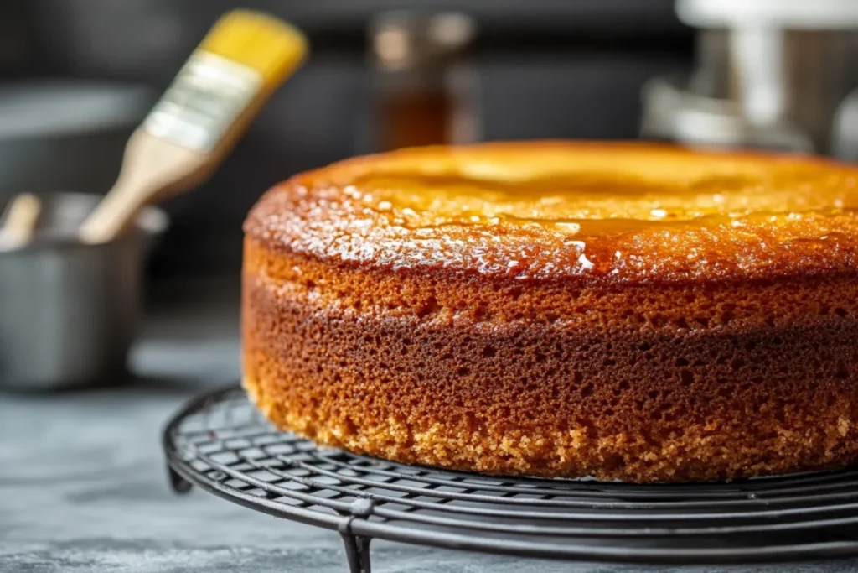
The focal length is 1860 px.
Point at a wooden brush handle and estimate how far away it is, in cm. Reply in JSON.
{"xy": [143, 184], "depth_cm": 79.8}
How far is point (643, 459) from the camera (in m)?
0.632
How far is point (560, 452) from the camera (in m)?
0.634
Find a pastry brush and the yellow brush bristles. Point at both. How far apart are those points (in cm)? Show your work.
Pastry brush: pixel (200, 116), depth: about 77.9 cm
Yellow brush bristles: pixel (258, 44), depth: about 77.3 cm
Offset in the image plane: about 3.9 cm
Depth offset = 77.9 - 77.3 = 0.6 cm
Straight-line distance = sqrt(offset in the image plane^2 + depth offset^2) = sqrt(3.9^2 + 0.6^2) = 3.9 cm
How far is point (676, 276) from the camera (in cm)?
62.1
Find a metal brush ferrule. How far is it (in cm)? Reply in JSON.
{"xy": [204, 101], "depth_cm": 77.9}
